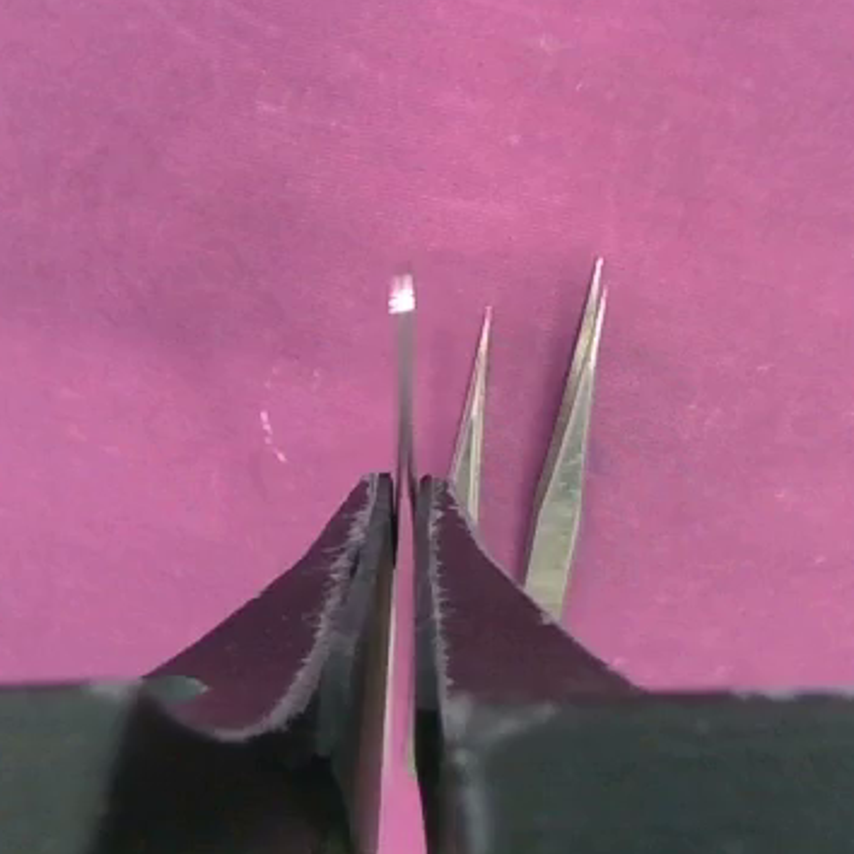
Query: Moving forward 5.9 centimetres along where it's aimed, does the hand stay short of the cloth at [95, 63]?
Result: Yes.
Query: Is the target, the cloth at [95, 63], left or right of where the fingers are?
Result: Left.
